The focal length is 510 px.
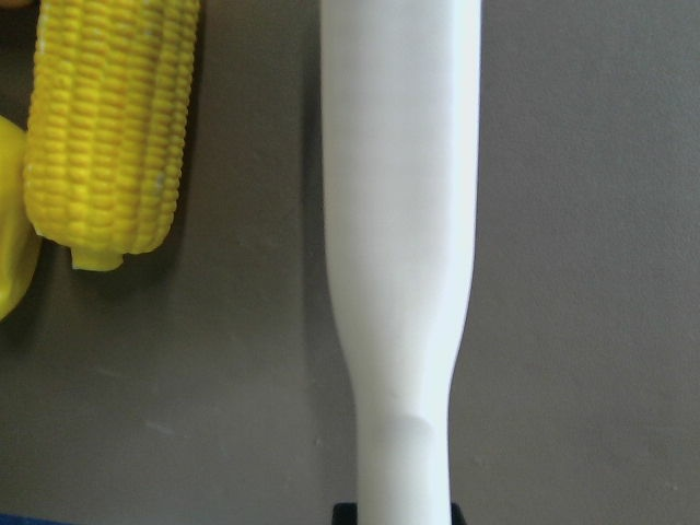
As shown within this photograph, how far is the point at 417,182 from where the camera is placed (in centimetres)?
12.8

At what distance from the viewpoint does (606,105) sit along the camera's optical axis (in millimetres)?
186

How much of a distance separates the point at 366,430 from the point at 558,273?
0.355 feet

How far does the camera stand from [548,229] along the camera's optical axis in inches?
7.68

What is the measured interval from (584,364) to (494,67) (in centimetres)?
12.1

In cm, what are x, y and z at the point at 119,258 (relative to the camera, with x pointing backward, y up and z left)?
(-19.5, 0.1, 8.9)

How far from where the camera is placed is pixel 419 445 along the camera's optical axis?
0.415 feet

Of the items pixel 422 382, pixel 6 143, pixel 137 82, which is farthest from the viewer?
pixel 6 143

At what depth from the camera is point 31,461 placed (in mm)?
240

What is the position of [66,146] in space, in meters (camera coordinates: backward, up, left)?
(-0.169, 0.038, 0.095)

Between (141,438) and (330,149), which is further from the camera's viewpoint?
(141,438)

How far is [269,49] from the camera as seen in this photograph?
20.0 cm

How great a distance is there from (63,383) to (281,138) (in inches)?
5.94

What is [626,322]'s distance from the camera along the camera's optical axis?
0.642 feet

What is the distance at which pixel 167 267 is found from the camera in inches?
8.58

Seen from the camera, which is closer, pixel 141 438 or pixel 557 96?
pixel 557 96

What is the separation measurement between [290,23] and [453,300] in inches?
5.21

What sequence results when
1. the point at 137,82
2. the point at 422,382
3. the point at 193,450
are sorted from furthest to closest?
1. the point at 193,450
2. the point at 137,82
3. the point at 422,382

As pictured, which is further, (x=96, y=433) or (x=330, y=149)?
(x=96, y=433)

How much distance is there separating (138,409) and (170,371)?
0.025 metres

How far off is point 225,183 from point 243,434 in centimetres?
11.0

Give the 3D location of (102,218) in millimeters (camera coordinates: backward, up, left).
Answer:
(-174, 15, 86)

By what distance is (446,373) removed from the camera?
0.436 ft
